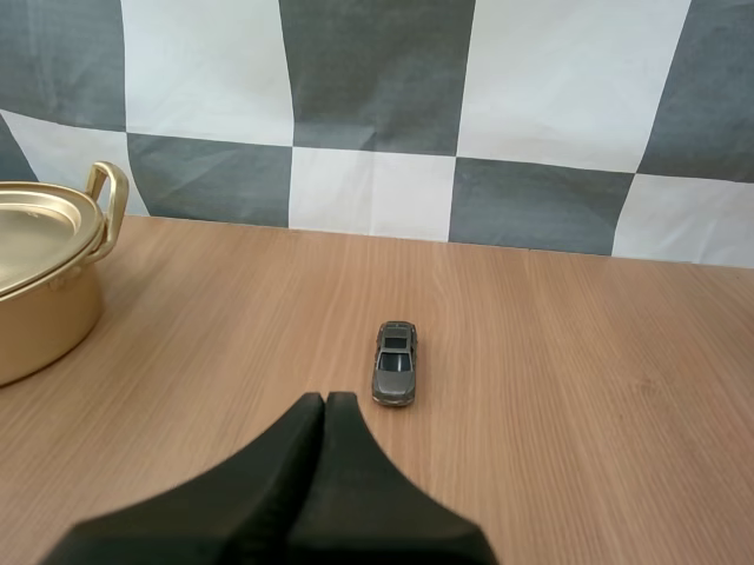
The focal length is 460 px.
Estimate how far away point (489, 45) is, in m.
0.366
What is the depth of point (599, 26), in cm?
34.6
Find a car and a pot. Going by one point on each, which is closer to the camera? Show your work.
Car: at (394, 379), depth ≈ 27.1 cm
Pot: at (55, 232), depth ≈ 30.1 cm
Depths: 27.1 < 30.1
Answer: car
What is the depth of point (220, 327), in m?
0.327
